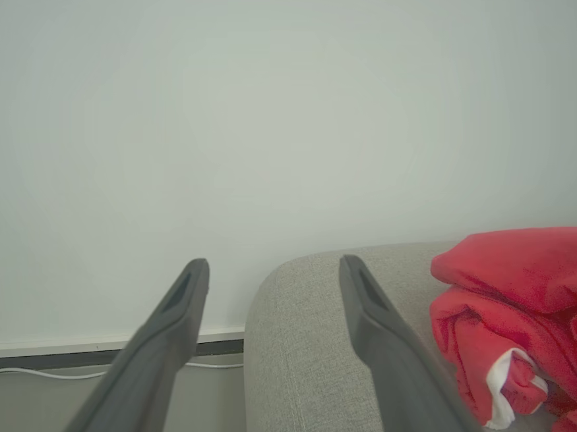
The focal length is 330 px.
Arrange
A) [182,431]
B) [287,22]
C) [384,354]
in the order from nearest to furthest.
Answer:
[384,354] < [287,22] < [182,431]

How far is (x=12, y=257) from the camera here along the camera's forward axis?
53.3cm

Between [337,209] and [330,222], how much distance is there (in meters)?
0.028

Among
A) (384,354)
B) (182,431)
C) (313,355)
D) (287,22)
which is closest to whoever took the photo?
(384,354)

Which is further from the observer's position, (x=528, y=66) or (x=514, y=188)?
(x=514, y=188)

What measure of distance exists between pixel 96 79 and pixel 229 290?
0.431m

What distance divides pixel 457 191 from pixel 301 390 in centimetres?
51.4

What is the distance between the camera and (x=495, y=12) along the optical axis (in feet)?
1.600

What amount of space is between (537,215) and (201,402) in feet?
2.605

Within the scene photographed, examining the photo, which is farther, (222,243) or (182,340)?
(222,243)

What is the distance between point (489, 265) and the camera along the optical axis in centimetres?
24.4

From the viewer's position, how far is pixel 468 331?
0.217 metres

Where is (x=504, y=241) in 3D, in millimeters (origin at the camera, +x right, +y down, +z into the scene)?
(160, 19, 250)

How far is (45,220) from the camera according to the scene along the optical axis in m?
0.516

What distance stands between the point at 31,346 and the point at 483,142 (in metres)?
0.969

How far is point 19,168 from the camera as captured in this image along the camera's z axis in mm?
471

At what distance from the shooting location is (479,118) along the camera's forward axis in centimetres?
56.8

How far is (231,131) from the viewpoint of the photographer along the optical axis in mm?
509

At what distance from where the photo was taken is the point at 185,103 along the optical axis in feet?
1.571

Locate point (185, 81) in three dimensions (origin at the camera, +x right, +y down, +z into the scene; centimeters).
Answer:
(-14.9, -19.2, 46.6)

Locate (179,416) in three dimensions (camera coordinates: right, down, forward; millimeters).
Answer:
(-212, 386, 589)

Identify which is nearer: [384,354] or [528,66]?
[384,354]

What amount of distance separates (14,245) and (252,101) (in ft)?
1.559
